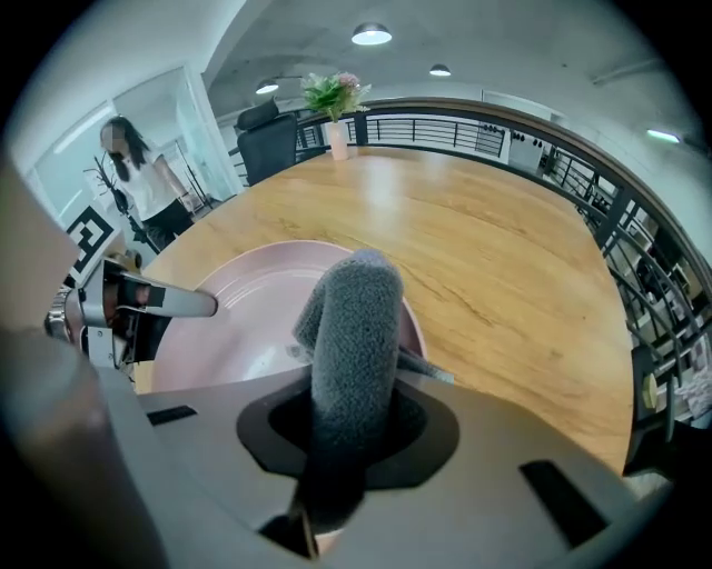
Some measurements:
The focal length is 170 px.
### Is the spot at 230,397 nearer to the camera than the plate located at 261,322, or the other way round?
The spot at 230,397

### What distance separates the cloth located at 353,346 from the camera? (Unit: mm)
63mm

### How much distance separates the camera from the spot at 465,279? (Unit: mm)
163mm

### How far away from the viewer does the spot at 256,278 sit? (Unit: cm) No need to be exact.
18cm

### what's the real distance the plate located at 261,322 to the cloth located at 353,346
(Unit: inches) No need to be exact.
5in

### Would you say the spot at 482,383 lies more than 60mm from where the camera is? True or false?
True

